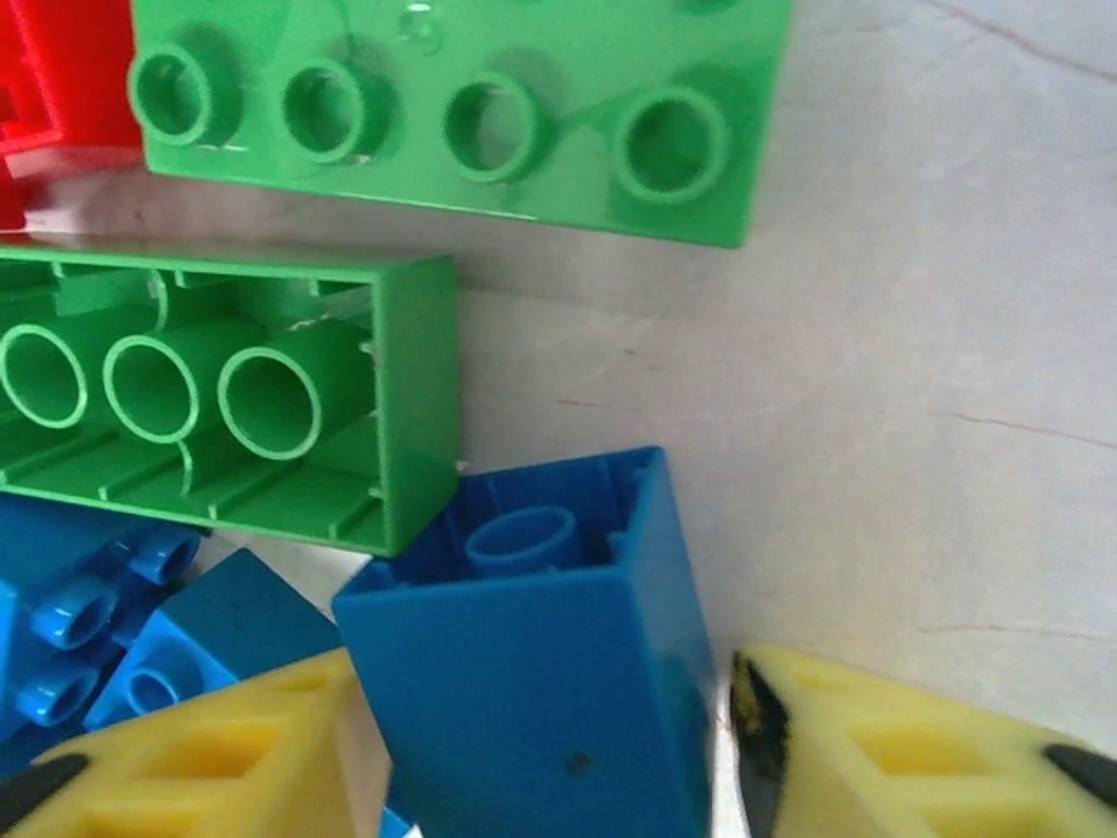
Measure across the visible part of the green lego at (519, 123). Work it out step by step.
Actual span ~ 5.9 cm
Edges: (142, 123), (767, 123)
Span in pixels = 767 - 142 = 625 px
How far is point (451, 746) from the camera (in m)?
0.075
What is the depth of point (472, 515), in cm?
9.3
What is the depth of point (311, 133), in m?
0.066
